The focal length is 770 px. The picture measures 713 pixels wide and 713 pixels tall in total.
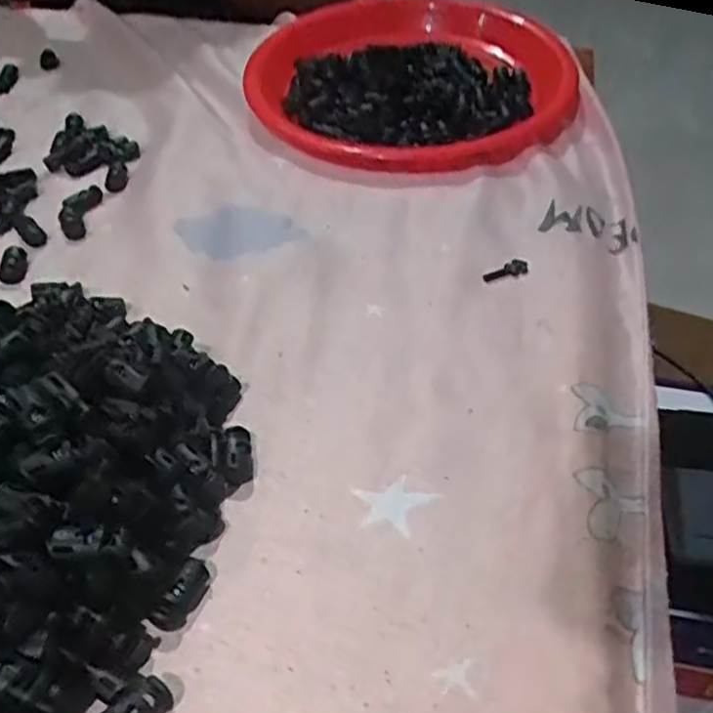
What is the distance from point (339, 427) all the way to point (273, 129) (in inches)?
12.24

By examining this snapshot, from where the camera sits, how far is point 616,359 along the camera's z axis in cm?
40.9

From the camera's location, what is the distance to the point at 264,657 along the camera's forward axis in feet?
0.917

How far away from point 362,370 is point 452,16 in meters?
0.398

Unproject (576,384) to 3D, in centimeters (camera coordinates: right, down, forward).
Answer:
(11.0, 1.4, 37.9)

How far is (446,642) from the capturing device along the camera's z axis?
0.282m

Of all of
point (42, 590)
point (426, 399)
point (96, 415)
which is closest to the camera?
point (42, 590)

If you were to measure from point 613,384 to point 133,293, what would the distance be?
27.5 cm

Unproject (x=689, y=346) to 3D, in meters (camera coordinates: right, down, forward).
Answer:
(0.428, -0.013, 0.979)

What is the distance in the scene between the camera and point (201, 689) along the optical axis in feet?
0.887

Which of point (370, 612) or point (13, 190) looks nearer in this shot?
point (370, 612)

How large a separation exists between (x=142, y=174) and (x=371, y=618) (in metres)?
0.387

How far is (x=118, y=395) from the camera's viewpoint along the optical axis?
33.0 centimetres

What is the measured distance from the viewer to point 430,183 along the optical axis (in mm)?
544

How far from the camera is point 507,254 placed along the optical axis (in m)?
0.481

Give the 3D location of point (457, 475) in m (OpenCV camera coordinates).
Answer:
(0.046, 0.053, 0.343)

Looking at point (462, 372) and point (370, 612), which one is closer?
point (370, 612)

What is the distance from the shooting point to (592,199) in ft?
1.731

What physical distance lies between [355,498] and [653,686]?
0.139 meters

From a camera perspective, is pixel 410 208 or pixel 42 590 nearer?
pixel 42 590

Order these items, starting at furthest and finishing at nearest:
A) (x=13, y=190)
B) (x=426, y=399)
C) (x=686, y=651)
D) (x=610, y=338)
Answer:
(x=13, y=190) > (x=686, y=651) > (x=610, y=338) > (x=426, y=399)

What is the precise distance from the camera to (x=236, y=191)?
1.733 ft

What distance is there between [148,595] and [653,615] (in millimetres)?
200
